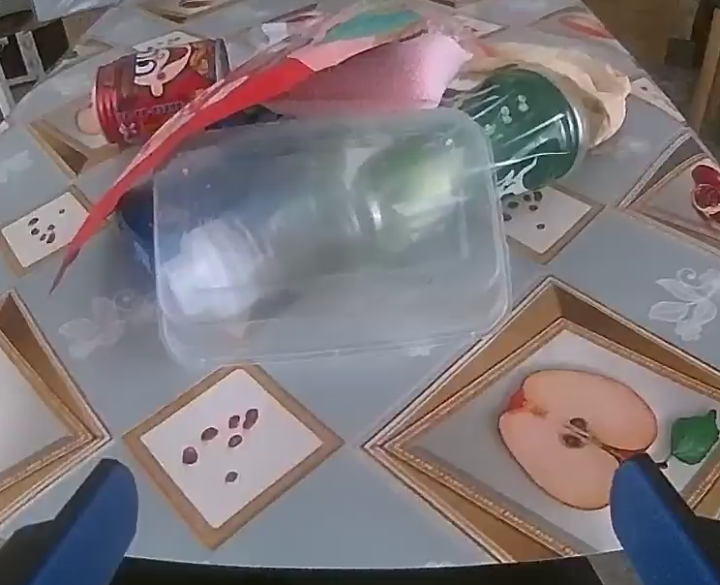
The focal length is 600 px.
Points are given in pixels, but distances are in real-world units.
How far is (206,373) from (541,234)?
19.0cm

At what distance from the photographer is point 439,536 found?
0.204m

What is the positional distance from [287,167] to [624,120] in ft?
0.939

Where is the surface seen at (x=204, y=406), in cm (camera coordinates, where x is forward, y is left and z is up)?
(24.8, 6.7, -4.9)

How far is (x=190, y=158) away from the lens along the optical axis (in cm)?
23.5

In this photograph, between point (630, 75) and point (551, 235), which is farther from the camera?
point (630, 75)

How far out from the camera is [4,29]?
1559 mm

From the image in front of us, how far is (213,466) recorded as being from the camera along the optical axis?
22.8 centimetres

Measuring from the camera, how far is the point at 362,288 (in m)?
0.245

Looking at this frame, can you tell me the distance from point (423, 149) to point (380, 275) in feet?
0.172

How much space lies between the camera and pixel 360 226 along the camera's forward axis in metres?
0.231

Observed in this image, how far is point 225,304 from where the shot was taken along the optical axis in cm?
24.1

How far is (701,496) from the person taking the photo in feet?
0.663

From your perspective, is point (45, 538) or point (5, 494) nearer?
point (45, 538)

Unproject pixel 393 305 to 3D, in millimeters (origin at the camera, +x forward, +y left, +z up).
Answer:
(258, -14, -6)

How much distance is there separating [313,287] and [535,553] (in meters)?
0.136
